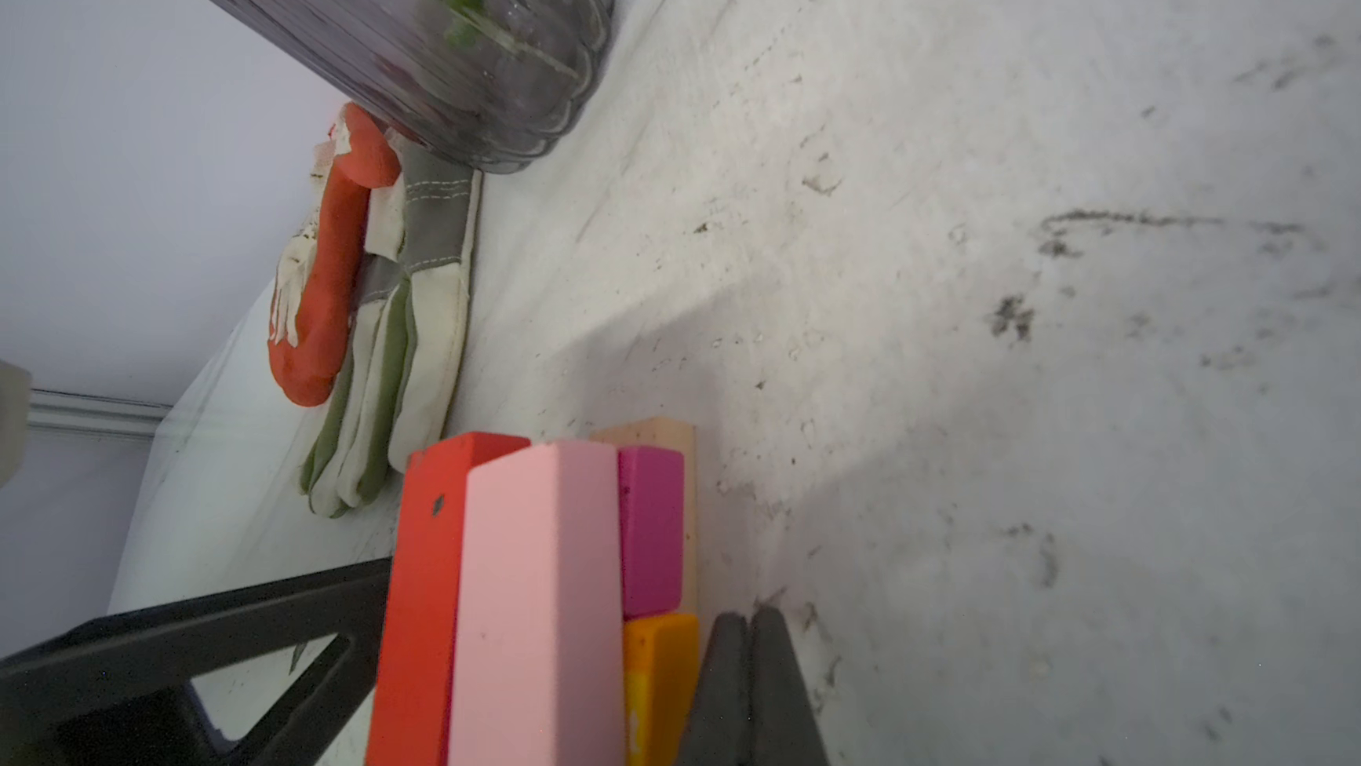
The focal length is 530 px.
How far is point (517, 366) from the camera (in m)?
0.19
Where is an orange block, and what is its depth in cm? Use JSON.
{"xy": [405, 747], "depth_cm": 9.9}
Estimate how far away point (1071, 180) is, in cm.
9.6
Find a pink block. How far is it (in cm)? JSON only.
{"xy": [536, 701], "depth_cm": 8.3}
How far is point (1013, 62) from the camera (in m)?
0.11
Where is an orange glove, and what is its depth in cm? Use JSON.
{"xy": [306, 367], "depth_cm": 27.8}
